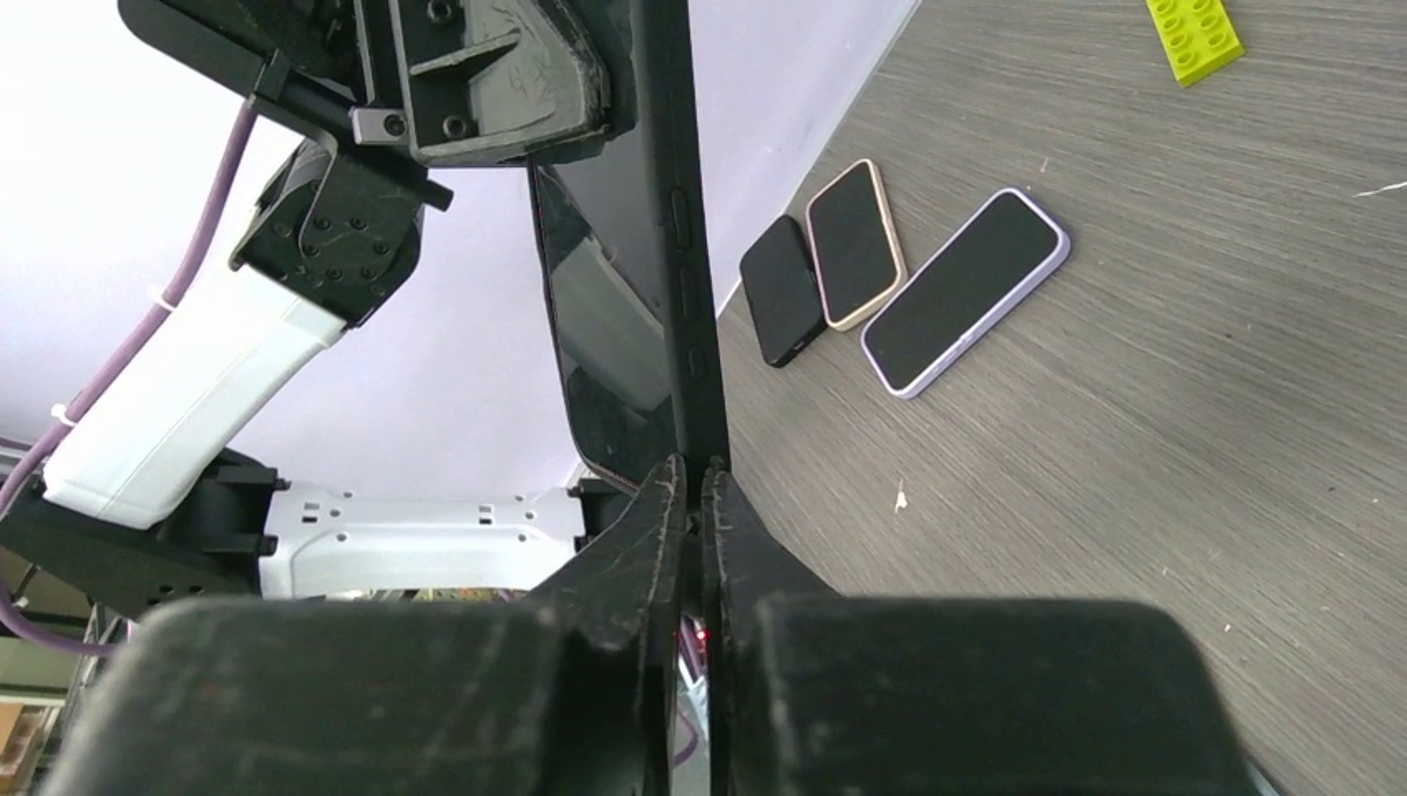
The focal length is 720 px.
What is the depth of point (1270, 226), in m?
0.358
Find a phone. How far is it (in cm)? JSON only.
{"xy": [1009, 247], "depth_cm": 46.7}
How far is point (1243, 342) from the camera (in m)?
0.352
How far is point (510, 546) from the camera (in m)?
0.471
